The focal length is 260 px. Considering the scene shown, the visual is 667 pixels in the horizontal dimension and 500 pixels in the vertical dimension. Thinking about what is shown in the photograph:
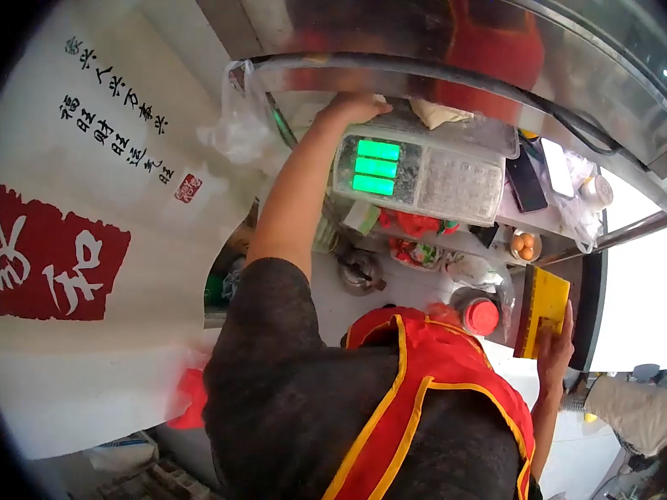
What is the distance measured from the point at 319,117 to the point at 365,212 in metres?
0.465

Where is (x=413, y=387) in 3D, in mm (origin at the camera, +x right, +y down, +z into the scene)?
(68, 121, 193)

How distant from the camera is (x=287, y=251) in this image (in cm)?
30.2

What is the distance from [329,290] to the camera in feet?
4.263

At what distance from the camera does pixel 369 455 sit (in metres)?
0.134

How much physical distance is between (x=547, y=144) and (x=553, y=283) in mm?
342

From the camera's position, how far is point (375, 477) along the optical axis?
0.115 meters

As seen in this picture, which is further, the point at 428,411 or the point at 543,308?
the point at 543,308

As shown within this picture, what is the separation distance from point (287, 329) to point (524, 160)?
564mm

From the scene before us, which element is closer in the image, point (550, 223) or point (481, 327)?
point (550, 223)

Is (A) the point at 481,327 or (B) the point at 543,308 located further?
(A) the point at 481,327

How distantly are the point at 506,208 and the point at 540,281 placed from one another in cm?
16.7

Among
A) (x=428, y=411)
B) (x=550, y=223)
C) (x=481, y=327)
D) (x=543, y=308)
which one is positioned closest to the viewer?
(x=428, y=411)

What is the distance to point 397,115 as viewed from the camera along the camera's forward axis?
1.318 ft

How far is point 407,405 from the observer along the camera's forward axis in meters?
0.174

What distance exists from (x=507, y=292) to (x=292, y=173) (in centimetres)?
93.9

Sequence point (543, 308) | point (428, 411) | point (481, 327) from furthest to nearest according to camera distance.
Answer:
point (481, 327) > point (543, 308) > point (428, 411)

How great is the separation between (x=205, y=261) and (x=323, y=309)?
0.711 metres

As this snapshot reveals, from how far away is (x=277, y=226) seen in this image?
30.0 cm

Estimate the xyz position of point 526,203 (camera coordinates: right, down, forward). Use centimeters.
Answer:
(39.6, -9.9, 41.3)

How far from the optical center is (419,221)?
78.3cm

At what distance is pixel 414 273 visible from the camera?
1.213 meters

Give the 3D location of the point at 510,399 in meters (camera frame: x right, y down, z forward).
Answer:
(0.175, 0.153, 0.179)
